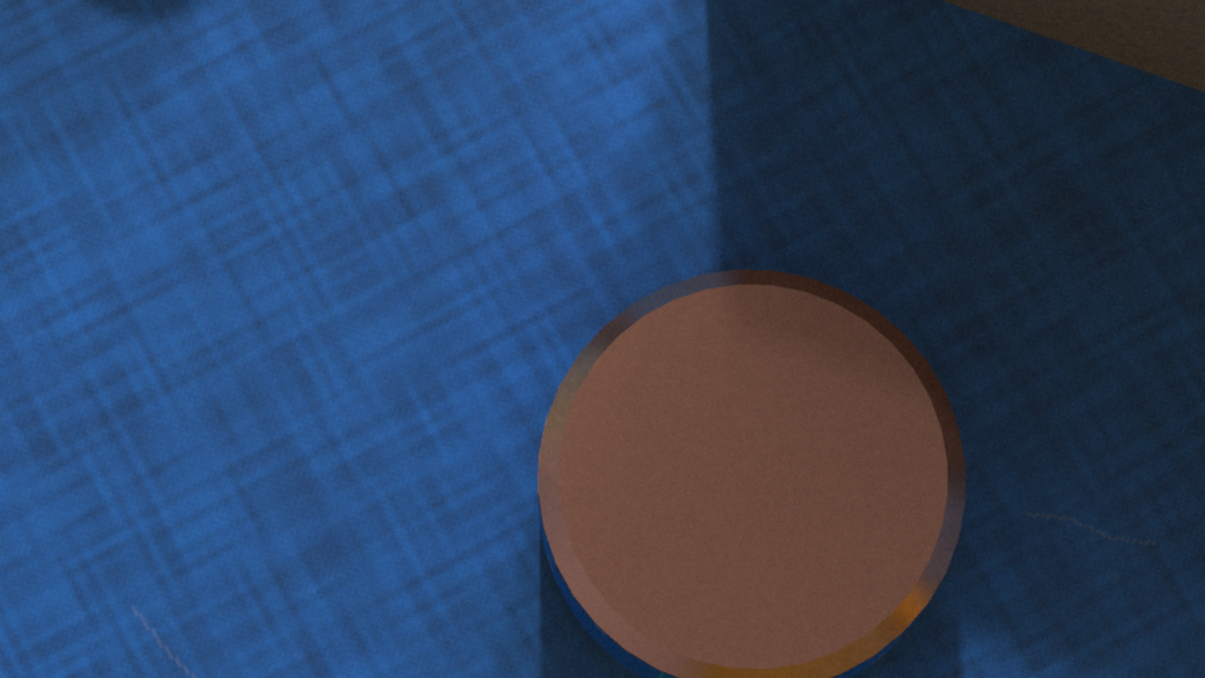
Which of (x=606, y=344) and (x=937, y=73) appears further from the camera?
(x=937, y=73)

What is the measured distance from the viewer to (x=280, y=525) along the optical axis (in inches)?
27.41

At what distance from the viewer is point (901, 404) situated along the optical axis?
2.188 feet

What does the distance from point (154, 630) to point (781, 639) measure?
0.432 ft

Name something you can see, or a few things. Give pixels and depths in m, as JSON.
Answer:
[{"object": "can", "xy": [749, 481], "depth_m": 0.663}]

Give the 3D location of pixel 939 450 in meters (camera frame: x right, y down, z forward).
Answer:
(0.067, 0.022, 0.665)

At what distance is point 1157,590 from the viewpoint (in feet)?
2.28

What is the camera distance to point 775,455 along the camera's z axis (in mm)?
665

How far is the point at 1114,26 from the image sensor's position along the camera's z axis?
2.295 ft

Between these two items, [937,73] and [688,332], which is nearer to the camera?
[688,332]

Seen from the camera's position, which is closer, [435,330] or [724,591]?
[724,591]

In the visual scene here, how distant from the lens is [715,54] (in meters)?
0.72

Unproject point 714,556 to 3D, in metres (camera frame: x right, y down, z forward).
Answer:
(0.022, 0.043, 0.660)

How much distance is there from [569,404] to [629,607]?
42mm

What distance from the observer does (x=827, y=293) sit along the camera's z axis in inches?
26.51

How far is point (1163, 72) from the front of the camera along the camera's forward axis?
71.6 cm

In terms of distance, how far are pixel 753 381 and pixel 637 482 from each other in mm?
31
